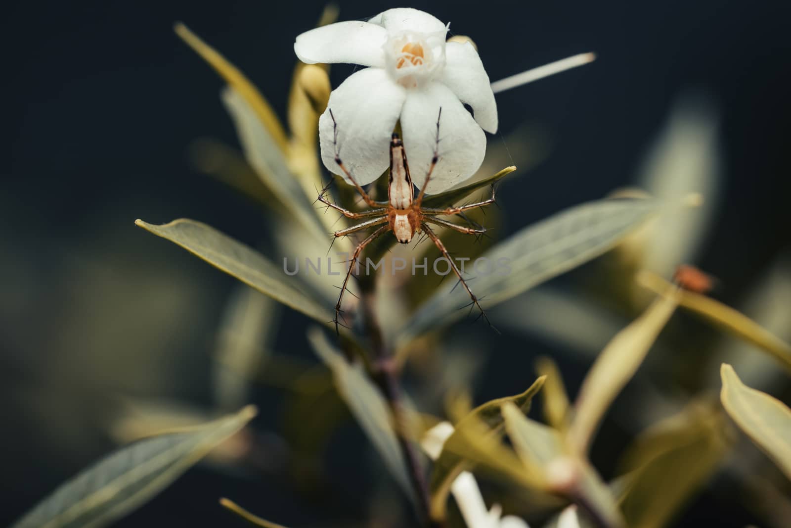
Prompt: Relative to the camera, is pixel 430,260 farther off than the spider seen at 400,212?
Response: Yes

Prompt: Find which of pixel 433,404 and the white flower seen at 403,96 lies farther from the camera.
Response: It's pixel 433,404.

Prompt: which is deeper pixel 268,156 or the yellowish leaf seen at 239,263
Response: Pixel 268,156 is the more distant one.

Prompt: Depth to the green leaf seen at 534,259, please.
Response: Estimated at 13.3 centimeters.

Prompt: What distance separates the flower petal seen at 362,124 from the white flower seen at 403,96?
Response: Around 0.5 centimeters.

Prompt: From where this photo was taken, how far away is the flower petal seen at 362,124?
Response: I'd say 10.5 centimeters.

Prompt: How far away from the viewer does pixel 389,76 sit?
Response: The depth is 10.7 centimeters.

